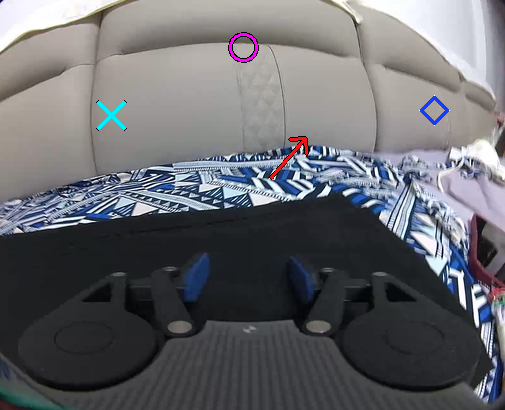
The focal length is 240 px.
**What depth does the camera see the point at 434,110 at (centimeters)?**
57.5 cm

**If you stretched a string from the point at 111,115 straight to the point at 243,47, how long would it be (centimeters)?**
27.3 cm

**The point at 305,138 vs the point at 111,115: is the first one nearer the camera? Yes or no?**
no

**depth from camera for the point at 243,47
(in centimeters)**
38.3 cm

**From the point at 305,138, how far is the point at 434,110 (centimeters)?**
55.2 cm

